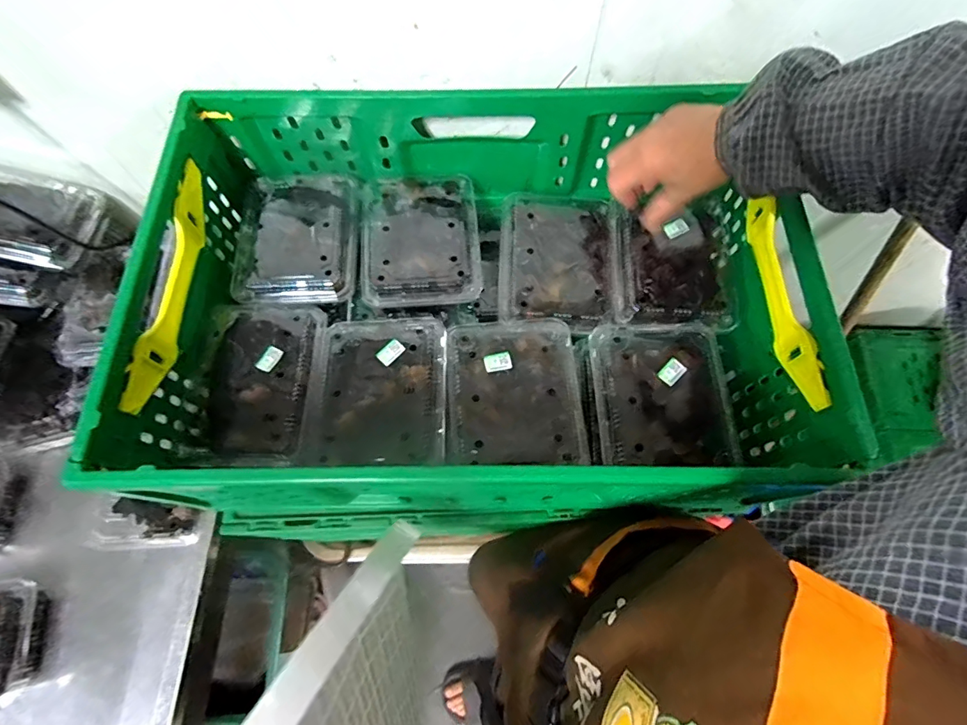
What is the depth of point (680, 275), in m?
0.520
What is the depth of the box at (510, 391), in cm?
48.5
